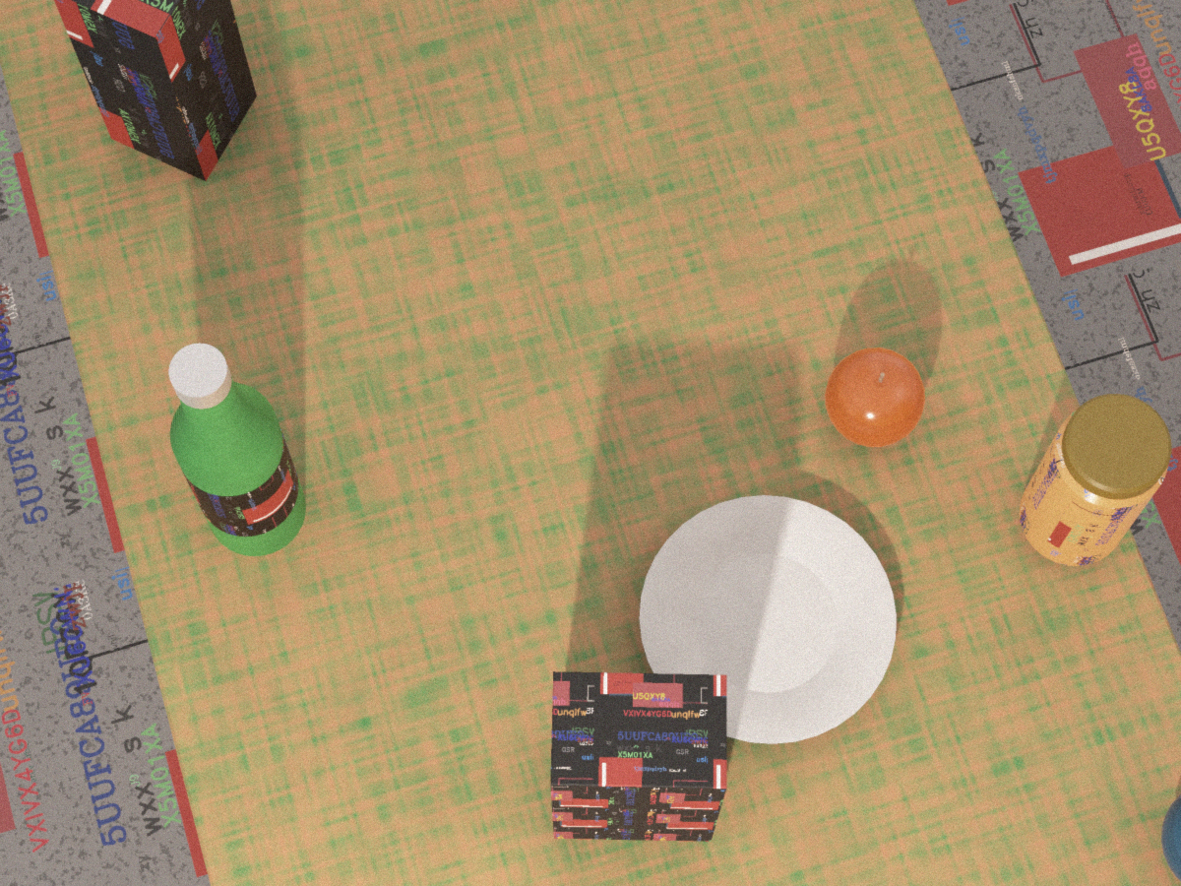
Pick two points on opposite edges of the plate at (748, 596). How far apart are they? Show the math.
Real size ≈ 15.1 cm
Endpoints: (674, 532), (867, 699)
Size in pixels = √((867 − 674)² + (699 − 532)²) = 255 px
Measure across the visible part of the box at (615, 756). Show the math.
Real size ≈ 9.0 cm
Endpoints: (552, 755), (726, 758)
Size in pixels = √((726 − 552)² + (758 − 755)²) = 174 px
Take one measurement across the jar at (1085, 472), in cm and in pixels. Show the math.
Real size ≈ 6.2 cm
Endpoints: (1049, 447), (1140, 511)
Size in pixels = √((1140 − 1049)² + (511 − 447)²) = 111 px
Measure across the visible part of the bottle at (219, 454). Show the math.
Real size ≈ 5.8 cm
Endpoints: (183, 472), (278, 426)
Size in pixels = √((278 − 183)² + (472 − 426)²) = 106 px
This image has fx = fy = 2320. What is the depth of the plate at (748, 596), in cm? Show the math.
Distance from the camera = focal length × real size ÷ size in pixels = 2320 × 15.1 ÷ 255 = 137.4 cm
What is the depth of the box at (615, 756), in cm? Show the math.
Distance from the camera = focal length × real size ÷ size in pixels = 2320 × 9.0 ÷ 174 = 120.0 cm
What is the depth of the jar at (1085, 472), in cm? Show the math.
Distance from the camera = focal length × real size ÷ size in pixels = 2320 × 6.2 ÷ 111 = 129.6 cm
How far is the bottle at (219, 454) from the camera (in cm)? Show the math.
Distance from the camera = focal length × real size ÷ size in pixels = 2320 × 5.8 ÷ 106 = 126.9 cm
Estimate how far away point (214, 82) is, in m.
1.430
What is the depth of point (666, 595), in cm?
138.7
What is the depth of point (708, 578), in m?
1.399
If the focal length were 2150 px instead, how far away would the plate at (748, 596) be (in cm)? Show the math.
Distance from the camera = focal length × real size ÷ size in pixels = 2150 × 15.1 ÷ 255 = 127.3 cm
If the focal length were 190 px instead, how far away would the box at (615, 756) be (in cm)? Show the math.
Distance from the camera = focal length × real size ÷ size in pixels = 190 × 9.0 ÷ 174 = 9.8 cm
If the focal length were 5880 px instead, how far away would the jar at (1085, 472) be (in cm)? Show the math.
Distance from the camera = focal length × real size ÷ size in pixels = 5880 × 6.2 ÷ 111 = 328.4 cm
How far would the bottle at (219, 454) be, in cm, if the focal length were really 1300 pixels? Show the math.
Distance from the camera = focal length × real size ÷ size in pixels = 1300 × 5.8 ÷ 106 = 71.1 cm
